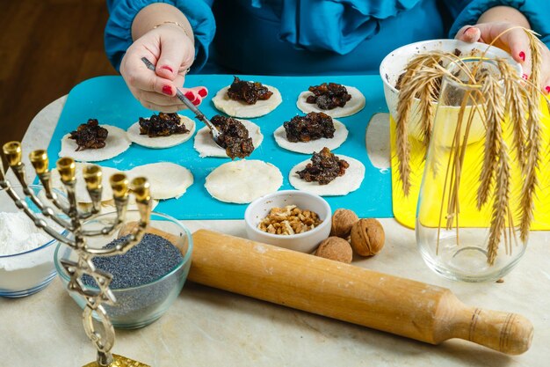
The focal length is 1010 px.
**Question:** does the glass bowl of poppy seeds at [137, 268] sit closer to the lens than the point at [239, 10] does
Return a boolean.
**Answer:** true

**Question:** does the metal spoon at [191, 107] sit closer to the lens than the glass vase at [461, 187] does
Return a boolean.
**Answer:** false

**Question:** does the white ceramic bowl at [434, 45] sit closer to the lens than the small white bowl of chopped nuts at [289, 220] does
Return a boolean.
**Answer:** false

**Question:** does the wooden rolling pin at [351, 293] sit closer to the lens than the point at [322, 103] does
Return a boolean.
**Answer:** true

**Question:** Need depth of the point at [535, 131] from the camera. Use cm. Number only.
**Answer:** 96.3

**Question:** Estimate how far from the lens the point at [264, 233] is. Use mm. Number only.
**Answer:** 1113

